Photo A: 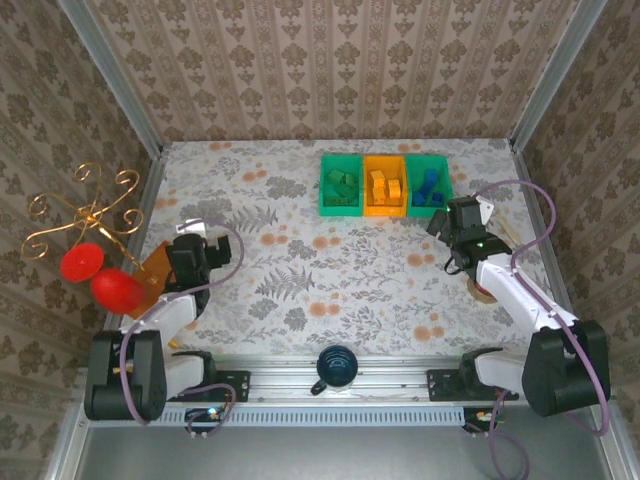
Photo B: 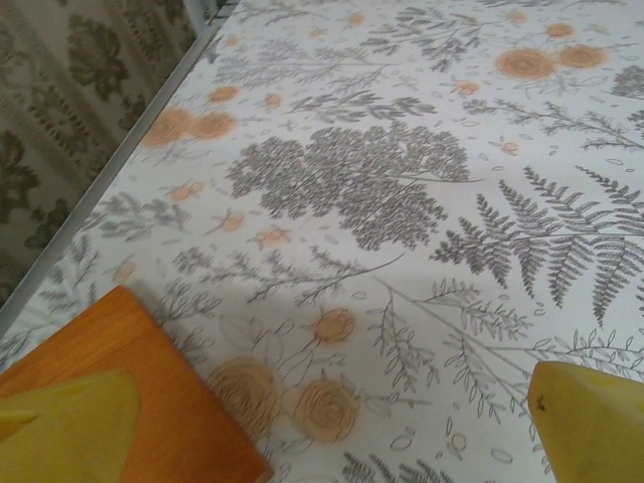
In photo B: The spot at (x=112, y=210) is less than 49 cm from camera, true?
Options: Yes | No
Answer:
Yes
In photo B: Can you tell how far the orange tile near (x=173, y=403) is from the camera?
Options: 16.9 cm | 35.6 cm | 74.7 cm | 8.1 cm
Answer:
16.9 cm
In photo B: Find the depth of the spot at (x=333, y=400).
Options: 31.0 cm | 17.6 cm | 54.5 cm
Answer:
17.6 cm
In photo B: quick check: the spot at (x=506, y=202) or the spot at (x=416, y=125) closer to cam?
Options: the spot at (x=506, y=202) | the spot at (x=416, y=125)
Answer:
the spot at (x=506, y=202)
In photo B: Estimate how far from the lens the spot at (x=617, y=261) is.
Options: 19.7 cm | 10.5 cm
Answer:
19.7 cm
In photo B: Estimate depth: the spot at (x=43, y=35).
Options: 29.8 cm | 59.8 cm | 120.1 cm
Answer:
29.8 cm
